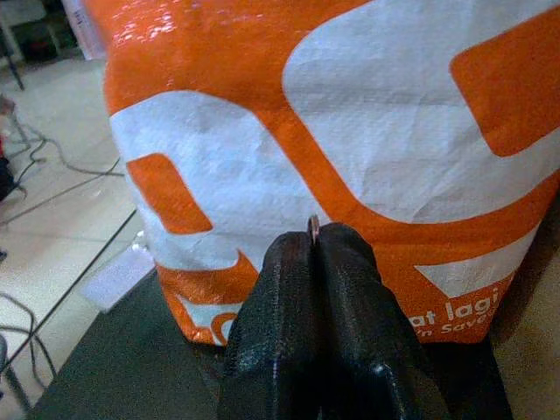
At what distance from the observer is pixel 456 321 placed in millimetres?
245

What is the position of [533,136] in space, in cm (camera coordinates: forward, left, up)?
(16.5, -11.9, 3.2)

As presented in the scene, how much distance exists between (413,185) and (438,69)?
0.184 ft

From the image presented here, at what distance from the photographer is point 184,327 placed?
0.311 meters

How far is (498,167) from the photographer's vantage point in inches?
6.74

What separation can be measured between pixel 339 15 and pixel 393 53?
0.027m

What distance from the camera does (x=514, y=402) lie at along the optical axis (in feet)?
0.830

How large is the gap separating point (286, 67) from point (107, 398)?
30.1 centimetres

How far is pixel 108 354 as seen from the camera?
325 millimetres

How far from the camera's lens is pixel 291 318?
0.061m

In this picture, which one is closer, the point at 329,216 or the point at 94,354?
the point at 329,216

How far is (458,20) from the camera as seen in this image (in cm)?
13.9

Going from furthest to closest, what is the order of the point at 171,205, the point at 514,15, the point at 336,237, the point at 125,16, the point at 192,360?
the point at 192,360, the point at 171,205, the point at 125,16, the point at 514,15, the point at 336,237

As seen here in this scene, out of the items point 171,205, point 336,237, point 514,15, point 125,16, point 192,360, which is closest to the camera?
point 336,237

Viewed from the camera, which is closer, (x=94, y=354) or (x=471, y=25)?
(x=471, y=25)

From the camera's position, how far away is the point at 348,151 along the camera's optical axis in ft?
0.579

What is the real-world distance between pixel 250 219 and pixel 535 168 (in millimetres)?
152

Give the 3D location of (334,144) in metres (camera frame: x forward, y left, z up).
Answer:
(0.176, -0.027, 0.030)

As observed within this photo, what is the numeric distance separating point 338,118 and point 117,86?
12.9 centimetres

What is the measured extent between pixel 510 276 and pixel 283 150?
0.167 m

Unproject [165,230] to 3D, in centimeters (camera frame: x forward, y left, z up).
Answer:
(24.3, 7.8, -1.7)

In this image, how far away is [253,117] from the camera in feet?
0.590

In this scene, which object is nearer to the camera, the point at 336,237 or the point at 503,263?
the point at 336,237
